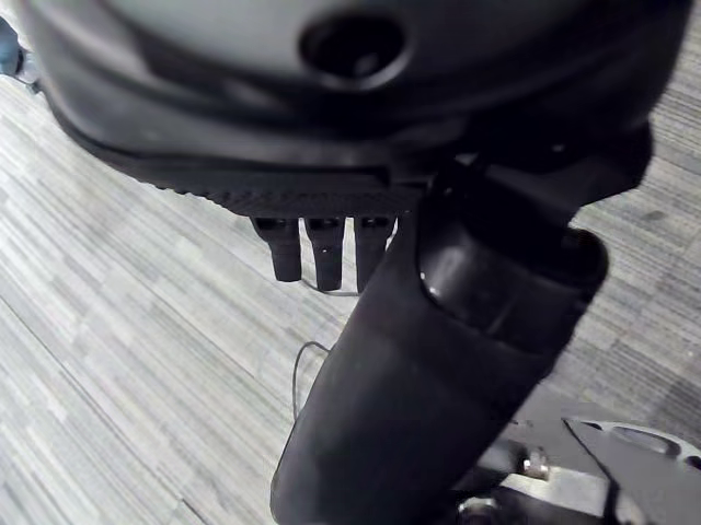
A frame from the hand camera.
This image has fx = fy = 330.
distance camera to the spot at 446,356 = 65 millimetres.
measured depth of the spot at 510,299 = 58 millimetres.
which farther the spot at 333,325 or the spot at 457,488 = The spot at 333,325.
farther from viewpoint the spot at 363,175 vs the spot at 504,476 = The spot at 504,476.
measured depth of the spot at 473,407 = 67 millimetres.
line length the spot at 504,476 to the spot at 457,488 = 18 millimetres.
